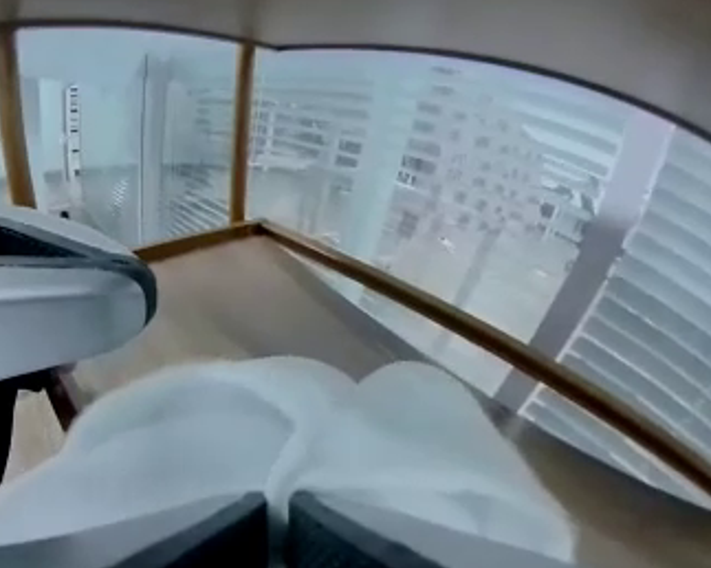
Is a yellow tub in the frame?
no
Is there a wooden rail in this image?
yes
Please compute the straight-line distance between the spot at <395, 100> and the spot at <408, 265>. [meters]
0.203 m
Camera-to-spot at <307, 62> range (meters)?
0.459 m
